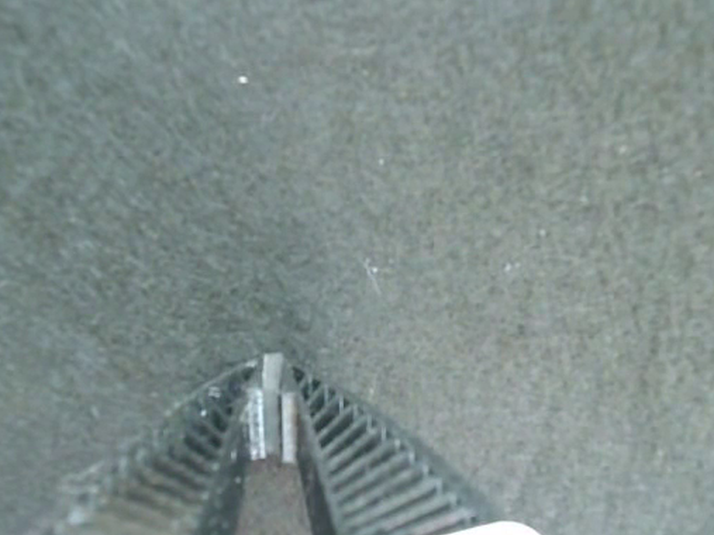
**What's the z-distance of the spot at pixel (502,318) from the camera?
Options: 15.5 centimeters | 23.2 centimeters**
15.5 centimeters

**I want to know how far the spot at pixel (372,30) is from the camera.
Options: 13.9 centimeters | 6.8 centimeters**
13.9 centimeters

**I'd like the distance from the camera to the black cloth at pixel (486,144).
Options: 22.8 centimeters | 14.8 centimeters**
14.8 centimeters

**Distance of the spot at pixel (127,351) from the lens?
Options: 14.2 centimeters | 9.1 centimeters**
14.2 centimeters

